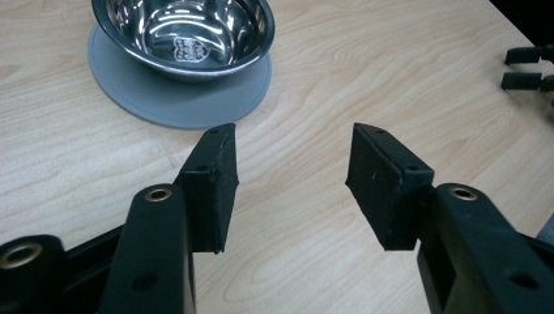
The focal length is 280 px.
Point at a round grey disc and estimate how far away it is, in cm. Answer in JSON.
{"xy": [174, 104], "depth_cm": 23.4}
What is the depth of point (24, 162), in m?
0.19
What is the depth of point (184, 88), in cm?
24.4
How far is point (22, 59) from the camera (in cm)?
21.5
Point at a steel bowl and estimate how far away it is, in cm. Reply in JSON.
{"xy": [199, 38], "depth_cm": 27.0}
